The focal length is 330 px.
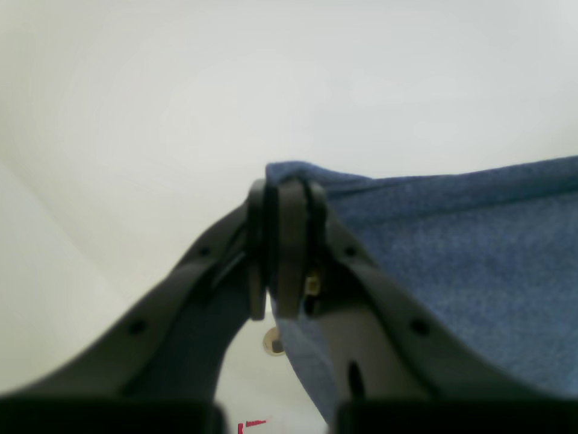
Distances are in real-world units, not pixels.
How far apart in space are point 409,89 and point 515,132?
0.667 feet

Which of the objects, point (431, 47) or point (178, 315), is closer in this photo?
point (178, 315)

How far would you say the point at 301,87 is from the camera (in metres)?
0.522

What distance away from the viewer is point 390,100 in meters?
0.533

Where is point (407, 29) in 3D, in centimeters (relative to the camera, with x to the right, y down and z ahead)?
(17.1, -27.1, 47.9)

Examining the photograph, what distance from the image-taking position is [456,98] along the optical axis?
1.744 ft

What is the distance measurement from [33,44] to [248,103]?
12.88 inches

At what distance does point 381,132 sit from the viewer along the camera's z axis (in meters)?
0.562

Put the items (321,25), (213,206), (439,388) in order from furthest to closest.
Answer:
(213,206)
(321,25)
(439,388)

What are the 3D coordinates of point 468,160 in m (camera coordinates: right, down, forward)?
(0.320, -0.102, 0.590)

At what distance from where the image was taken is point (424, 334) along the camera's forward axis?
0.204 ft

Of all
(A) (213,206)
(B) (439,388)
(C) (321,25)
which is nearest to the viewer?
(B) (439,388)

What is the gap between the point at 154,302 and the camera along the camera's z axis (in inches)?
2.67

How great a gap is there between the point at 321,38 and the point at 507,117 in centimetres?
33.4

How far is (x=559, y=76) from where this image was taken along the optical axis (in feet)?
1.691

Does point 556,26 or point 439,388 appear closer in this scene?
point 439,388

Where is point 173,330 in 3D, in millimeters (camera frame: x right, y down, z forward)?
(-22, 22, 62)

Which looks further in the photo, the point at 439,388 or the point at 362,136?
the point at 362,136

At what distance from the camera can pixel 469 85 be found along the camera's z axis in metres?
0.520

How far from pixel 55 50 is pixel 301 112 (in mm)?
382

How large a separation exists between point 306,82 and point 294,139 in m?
0.095

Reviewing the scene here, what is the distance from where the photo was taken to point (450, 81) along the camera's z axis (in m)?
0.517

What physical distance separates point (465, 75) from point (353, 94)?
17.4 centimetres
